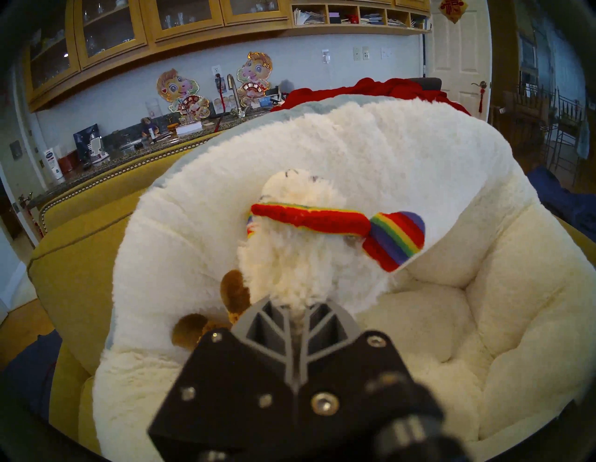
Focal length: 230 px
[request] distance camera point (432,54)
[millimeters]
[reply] Close to 1904 mm.
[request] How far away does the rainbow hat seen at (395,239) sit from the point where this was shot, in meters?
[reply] It's 0.104 m away.
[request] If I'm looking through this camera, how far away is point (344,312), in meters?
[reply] That's 0.096 m.
